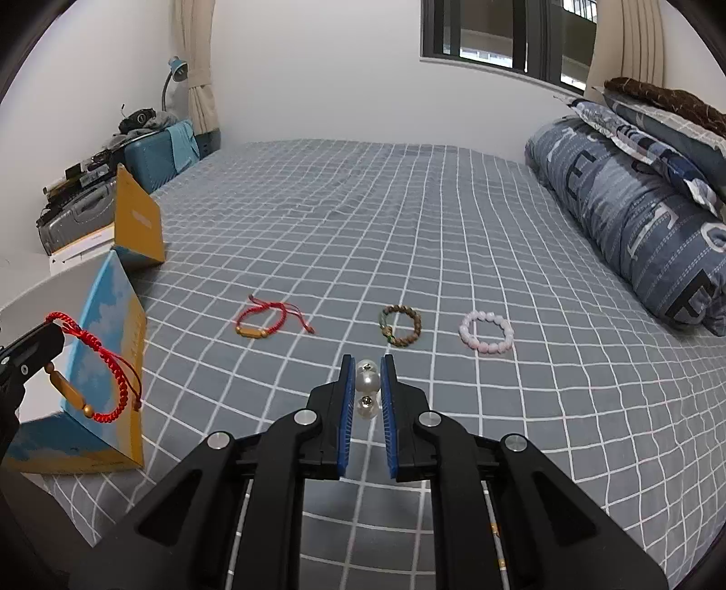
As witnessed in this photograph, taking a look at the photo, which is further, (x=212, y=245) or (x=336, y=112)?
(x=336, y=112)

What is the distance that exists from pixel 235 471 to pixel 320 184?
2.667 ft

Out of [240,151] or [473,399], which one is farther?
[240,151]

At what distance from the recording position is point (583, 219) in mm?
577

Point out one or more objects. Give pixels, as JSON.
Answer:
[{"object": "pearl-bead strand", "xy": [366, 384]}]

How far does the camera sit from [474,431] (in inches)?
8.70

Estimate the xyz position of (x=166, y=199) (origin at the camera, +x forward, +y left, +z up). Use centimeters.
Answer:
(73.6, 70.7, 33.3)

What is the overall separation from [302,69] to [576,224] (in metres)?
1.179

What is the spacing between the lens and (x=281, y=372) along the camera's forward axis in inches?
10.57

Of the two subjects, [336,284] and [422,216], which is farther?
[422,216]

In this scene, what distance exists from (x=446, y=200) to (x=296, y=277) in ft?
1.593

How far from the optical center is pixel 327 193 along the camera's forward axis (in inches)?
28.01

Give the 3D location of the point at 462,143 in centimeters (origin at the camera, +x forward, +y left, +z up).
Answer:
(95.9, -36.8, 60.9)

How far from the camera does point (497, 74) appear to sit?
738 mm

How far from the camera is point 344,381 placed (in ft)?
0.315

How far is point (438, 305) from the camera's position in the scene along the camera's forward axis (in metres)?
0.365

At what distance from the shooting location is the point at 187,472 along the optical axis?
0.151 feet

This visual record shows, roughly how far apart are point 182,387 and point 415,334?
0.887ft
